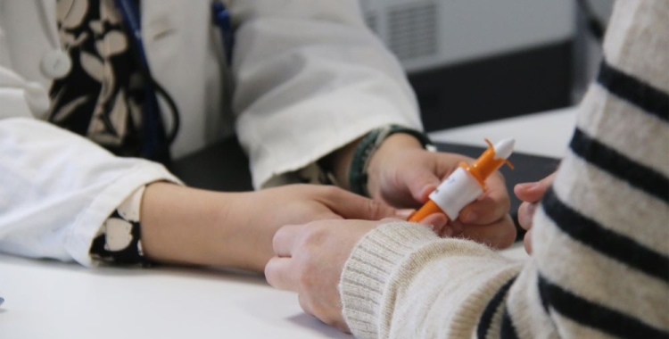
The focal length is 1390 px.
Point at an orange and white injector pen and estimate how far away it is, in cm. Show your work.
Location: (466, 183)
Opposite edges: (412, 221), (514, 142)
Apparent size = √((514 − 412)² + (221 − 142)²) = 129 px
Physical size ≈ 10.5 cm
Depth = focal length × physical size / apparent size = 1390 × 10.5 / 129 = 113.1 cm
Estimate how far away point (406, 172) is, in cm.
121.1
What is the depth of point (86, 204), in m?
1.148
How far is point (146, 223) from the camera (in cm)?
115.4
